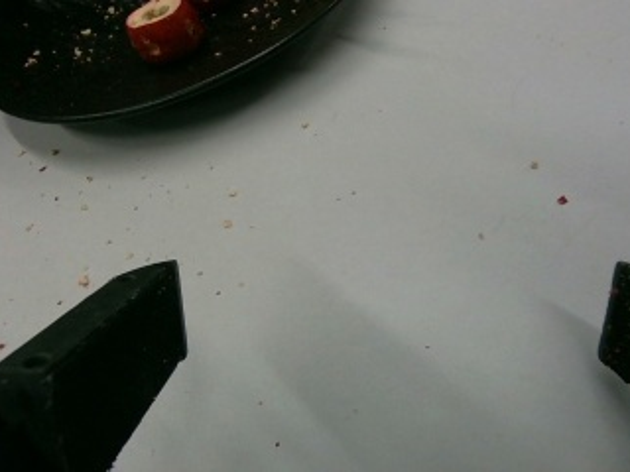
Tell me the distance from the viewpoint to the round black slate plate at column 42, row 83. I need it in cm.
approximately 20.9 cm
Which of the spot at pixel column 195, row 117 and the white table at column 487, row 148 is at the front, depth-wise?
the white table at column 487, row 148
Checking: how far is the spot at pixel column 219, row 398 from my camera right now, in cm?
approximately 11.7 cm
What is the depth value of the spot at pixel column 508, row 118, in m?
approximately 0.143 m
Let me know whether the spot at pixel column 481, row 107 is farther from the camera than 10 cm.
yep
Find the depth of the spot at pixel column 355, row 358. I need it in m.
approximately 0.113 m
